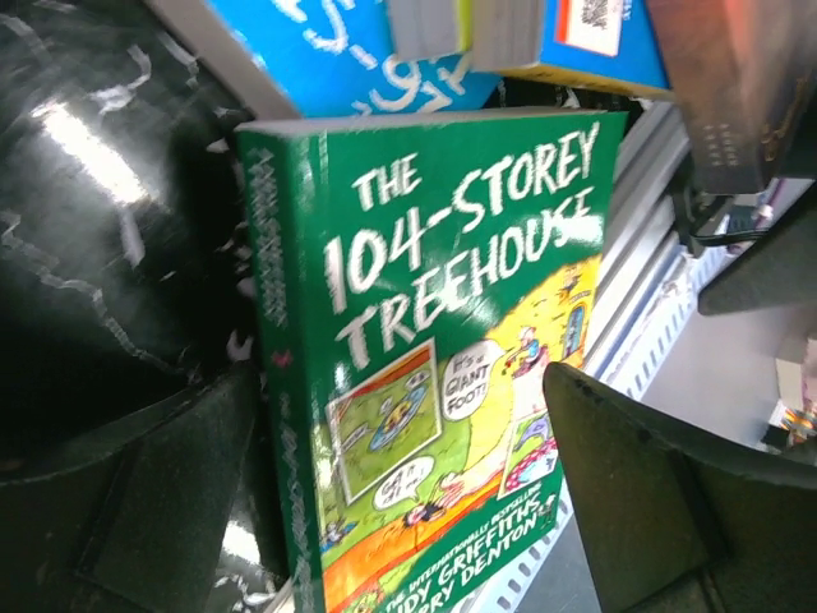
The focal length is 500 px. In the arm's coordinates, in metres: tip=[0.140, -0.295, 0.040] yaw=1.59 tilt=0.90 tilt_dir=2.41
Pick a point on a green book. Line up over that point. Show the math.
Green book: pixel (434, 358)
Where the gripper would land: (404, 375)
Offset right in the image ≈ 0.007 m
Offset up in the image ≈ 0.006 m
Image right, in the arm's axes = (cos(yaw), sin(yaw)) = (cos(1.59), sin(1.59)) = (-0.019, 1.000)
Image up, in the arm's axes = (-sin(yaw), cos(yaw)) = (-1.000, -0.019)
Move = offset right · image right + offset up · image up = 0.007 · (-0.019, 1.000) + 0.006 · (-1.000, -0.019) = (-0.006, 0.007) m
Goal = tip + move = (0.140, -0.295) + (-0.006, 0.007) = (0.134, -0.288) m
Length of the move = √((-0.006)² + 0.007²) = 0.009 m
Lined up before the move (within 0.02 m)? 0.009 < 0.02, so yes
